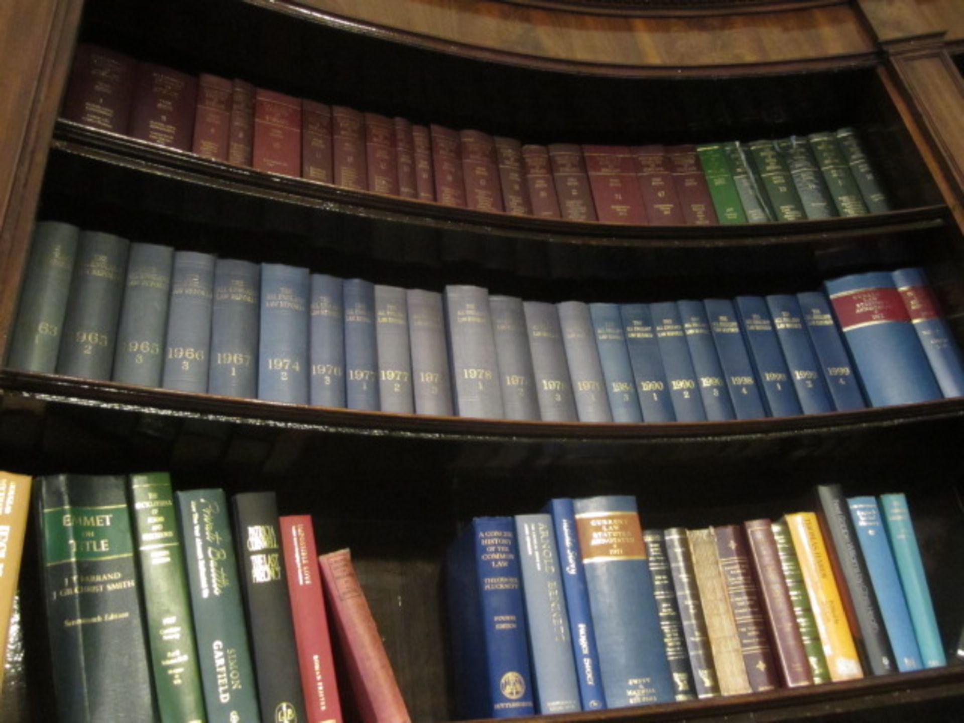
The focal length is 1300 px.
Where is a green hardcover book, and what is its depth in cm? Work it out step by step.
Location: (800, 603)
Edge pixels: (777, 520), (823, 681)
Size in pixels = √((823 − 777)² + (681 − 520)²) = 167 px
Actual size ≈ 18.5 cm
Distance = focal length × actual size / size in pixels = 1300 × 18.5 / 167 = 144.0 cm
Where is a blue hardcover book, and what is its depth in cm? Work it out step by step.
Location: (578, 603)
Edge pixels: (560, 497), (595, 710)
Size in pixels = √((595 − 560)² + (710 − 497)²) = 216 px
Actual size ≈ 22.8 cm
Distance = focal length × actual size / size in pixels = 1300 × 22.8 / 216 = 137.2 cm
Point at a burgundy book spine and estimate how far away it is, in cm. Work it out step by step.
Location: (778, 604)
Edge pixels: (755, 519), (799, 686)
Size in pixels = √((799 − 755)² + (686 − 519)²) = 173 px
Actual size ≈ 19.0 cm
Distance = focal length × actual size / size in pixels = 1300 × 19.0 / 173 = 142.8 cm
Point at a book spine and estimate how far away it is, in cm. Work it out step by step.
Location: (622, 602)
Edge pixels: (602, 497), (643, 704)
Size in pixels = √((643 − 602)² + (704 − 497)²) = 211 px
Actual size ≈ 22.4 cm
Distance = focal length × actual size / size in pixels = 1300 × 22.4 / 211 = 138.0 cm
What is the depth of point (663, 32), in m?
1.767
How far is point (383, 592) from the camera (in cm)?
151.9
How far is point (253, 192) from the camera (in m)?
1.437
